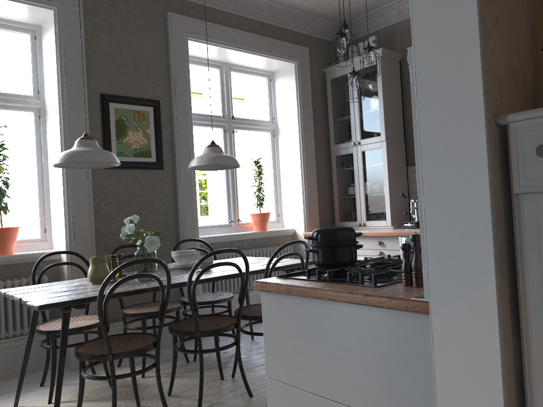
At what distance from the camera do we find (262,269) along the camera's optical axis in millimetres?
3166

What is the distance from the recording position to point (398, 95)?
513cm

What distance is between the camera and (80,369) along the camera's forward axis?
8.28ft

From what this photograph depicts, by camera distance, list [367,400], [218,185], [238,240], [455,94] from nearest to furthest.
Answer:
[455,94] < [367,400] < [238,240] < [218,185]

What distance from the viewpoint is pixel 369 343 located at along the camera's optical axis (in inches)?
53.9

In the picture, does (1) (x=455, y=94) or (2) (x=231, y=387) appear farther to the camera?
(2) (x=231, y=387)

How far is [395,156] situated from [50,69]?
11.0 feet

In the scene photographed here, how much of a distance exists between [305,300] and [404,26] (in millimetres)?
4448

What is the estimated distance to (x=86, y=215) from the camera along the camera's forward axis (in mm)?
3682

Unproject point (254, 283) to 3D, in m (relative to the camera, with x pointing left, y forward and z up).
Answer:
(0.14, 1.76, -0.30)

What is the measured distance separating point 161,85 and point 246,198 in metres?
5.55

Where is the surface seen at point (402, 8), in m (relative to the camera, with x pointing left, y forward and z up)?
(-1.22, 5.15, 2.14)

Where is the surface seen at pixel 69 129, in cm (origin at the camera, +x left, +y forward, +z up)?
(172, 363, 58)

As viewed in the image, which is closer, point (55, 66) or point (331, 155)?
point (55, 66)

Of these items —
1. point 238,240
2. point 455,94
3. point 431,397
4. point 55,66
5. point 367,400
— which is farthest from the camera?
point 238,240

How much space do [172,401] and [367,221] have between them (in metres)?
2.98

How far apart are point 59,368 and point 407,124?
412 centimetres

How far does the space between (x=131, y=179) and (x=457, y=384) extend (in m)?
3.42

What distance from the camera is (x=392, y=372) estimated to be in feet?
4.31

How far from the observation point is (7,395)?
3.10 meters

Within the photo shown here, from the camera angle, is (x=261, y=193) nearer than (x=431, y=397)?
No

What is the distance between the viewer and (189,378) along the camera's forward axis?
322cm

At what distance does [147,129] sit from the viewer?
4.08 metres
